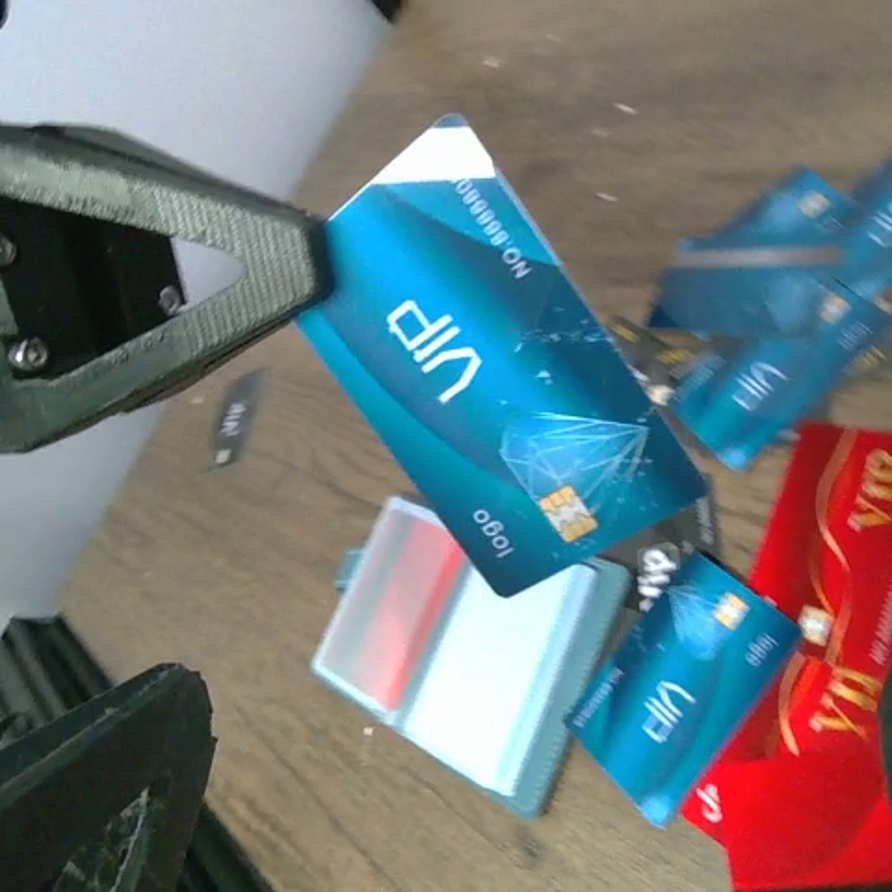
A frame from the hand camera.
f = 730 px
The object referred to as the blue card near (458,333) is roughly 8 cm long.
